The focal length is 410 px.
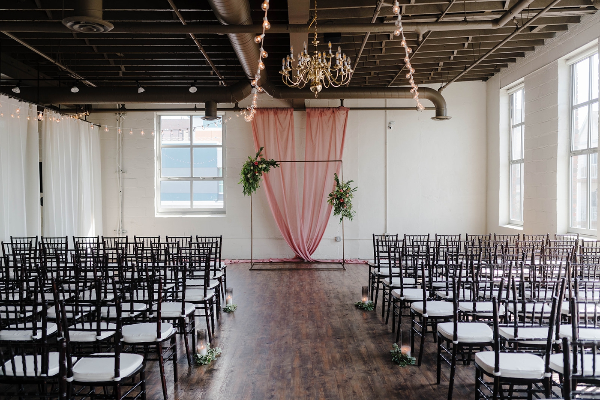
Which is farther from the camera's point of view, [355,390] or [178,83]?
[178,83]

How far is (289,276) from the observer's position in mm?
8297

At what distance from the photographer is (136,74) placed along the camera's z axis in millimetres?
8773

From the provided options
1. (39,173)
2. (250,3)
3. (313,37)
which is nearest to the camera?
(250,3)

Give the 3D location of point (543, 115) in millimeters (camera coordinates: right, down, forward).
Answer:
(4550, -1576, 7648)

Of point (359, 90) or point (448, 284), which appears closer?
point (448, 284)

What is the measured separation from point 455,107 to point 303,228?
481cm

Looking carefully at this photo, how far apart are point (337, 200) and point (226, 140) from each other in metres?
3.35

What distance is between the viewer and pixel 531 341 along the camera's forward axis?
10.0 feet

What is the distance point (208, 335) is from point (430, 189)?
7374mm

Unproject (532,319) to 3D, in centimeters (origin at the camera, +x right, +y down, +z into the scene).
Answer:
(184, 94, 323)

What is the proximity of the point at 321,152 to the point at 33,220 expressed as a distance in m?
6.24

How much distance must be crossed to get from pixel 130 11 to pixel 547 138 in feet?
24.1

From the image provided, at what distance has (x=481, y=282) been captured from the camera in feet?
14.8

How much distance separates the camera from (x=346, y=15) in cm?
582

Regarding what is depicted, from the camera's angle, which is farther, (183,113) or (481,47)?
(183,113)

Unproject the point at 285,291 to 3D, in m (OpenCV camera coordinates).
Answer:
(-0.25, 1.56, 7.01)

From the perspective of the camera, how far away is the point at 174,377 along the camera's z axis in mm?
3584

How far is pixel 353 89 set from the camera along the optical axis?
887 cm

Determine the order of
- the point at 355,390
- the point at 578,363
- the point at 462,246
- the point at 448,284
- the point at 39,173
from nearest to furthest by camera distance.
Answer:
the point at 578,363 → the point at 355,390 → the point at 448,284 → the point at 39,173 → the point at 462,246

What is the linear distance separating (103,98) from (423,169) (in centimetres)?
739

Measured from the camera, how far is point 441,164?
10219 mm

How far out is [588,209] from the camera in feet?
22.4
